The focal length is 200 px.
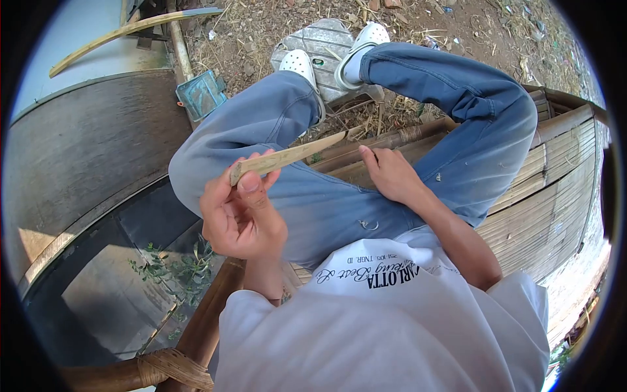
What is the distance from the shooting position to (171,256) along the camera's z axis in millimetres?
845

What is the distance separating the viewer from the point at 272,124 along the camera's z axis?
0.32 metres

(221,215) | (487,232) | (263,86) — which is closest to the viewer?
(221,215)

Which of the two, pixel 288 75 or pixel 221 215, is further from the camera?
pixel 288 75

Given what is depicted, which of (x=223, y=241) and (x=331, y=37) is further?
(x=331, y=37)

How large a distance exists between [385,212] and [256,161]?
25.8cm

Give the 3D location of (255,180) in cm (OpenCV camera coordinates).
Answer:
(-4.0, -0.9, 14.1)

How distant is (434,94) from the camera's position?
1.017 ft

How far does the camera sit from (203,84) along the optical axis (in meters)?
1.08

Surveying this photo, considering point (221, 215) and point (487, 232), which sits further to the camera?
point (487, 232)

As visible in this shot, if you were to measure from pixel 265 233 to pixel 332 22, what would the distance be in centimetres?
65.6

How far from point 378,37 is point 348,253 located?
1.860ft

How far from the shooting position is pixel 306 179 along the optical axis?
0.951 feet

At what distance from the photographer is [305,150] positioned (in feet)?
0.66

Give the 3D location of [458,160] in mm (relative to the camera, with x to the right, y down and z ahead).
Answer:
(259, -57, 280)

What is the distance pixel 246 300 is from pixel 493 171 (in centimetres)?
46.2

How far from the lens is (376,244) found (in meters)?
0.29

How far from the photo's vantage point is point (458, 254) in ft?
0.80

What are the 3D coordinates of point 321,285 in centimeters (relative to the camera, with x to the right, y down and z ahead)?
(1.5, 13.8, 27.8)

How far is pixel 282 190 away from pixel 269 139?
0.10m

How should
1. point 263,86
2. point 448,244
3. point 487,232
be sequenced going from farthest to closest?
point 487,232
point 263,86
point 448,244

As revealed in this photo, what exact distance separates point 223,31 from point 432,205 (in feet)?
4.87

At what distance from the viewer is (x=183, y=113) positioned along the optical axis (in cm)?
104.8
